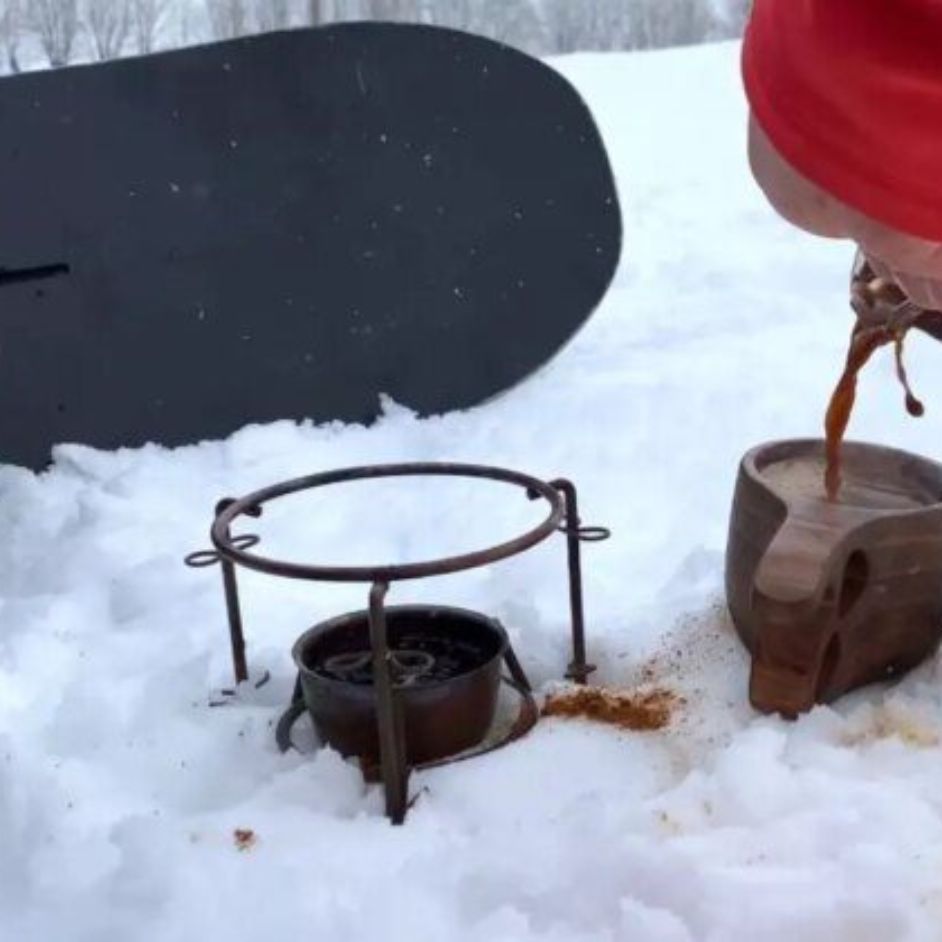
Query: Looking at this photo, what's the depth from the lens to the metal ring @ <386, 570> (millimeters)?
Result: 669 millimeters.
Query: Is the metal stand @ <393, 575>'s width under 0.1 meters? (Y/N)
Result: N.
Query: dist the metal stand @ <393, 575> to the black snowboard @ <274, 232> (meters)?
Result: 0.461 meters.
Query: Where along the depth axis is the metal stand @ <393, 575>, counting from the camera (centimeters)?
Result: 67.0 centimeters.
